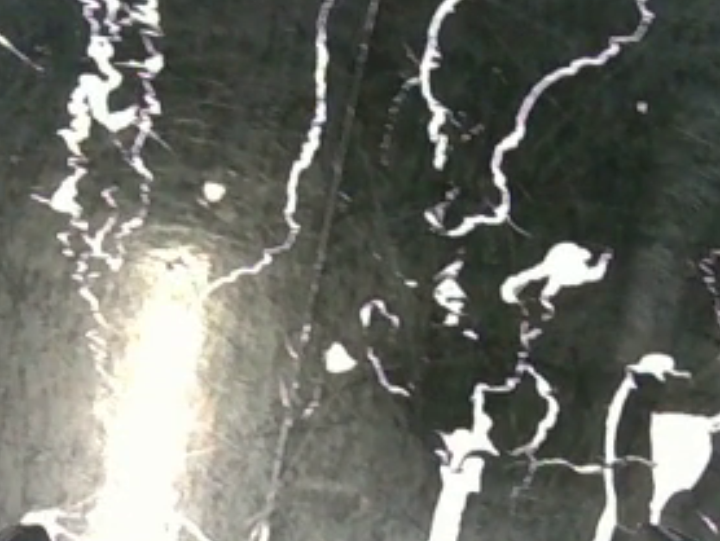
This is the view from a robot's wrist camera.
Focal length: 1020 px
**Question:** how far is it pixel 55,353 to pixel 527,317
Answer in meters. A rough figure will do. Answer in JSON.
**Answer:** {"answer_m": 0.11}

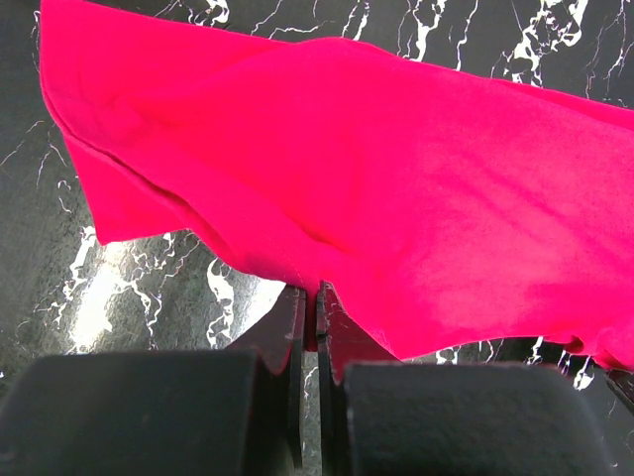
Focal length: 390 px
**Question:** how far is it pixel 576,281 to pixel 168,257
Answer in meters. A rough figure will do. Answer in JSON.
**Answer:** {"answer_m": 0.38}

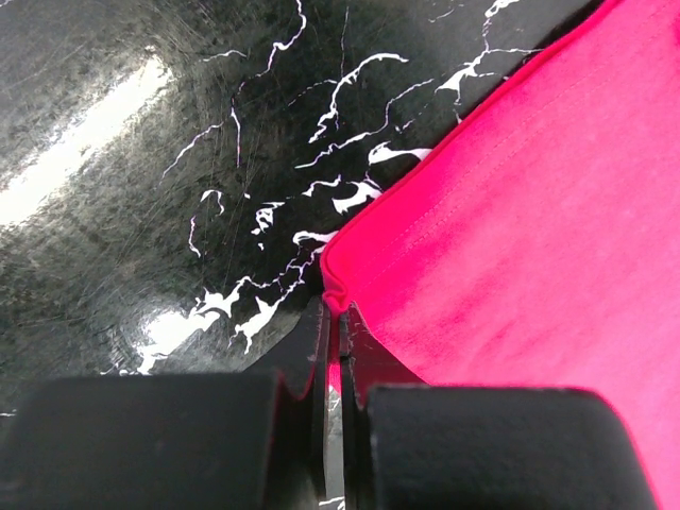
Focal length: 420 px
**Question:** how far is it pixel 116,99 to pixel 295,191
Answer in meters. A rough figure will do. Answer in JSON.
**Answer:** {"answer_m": 0.06}

